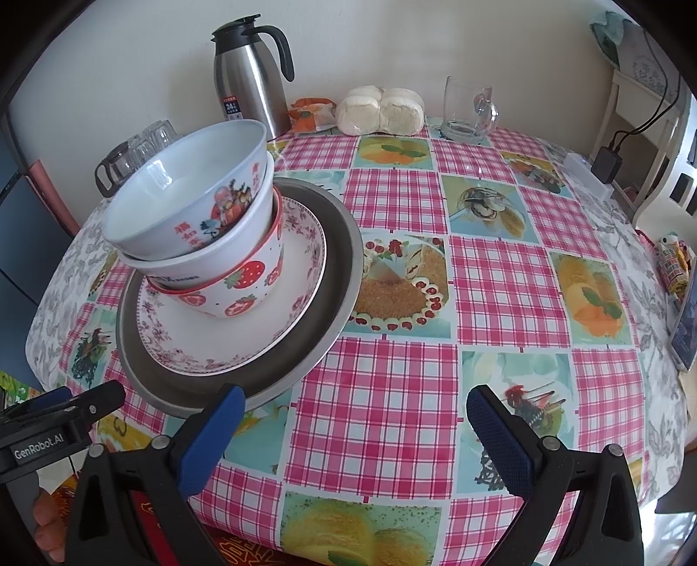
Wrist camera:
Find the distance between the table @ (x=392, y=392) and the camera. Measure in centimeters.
19.3 cm.
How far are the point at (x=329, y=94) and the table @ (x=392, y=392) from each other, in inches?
23.9 in.
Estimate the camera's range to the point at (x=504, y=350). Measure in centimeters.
19.9 cm.
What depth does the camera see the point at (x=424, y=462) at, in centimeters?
16.4 cm.
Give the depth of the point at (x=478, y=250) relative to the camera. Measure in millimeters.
253 mm.
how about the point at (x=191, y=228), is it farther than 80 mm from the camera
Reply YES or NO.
YES.
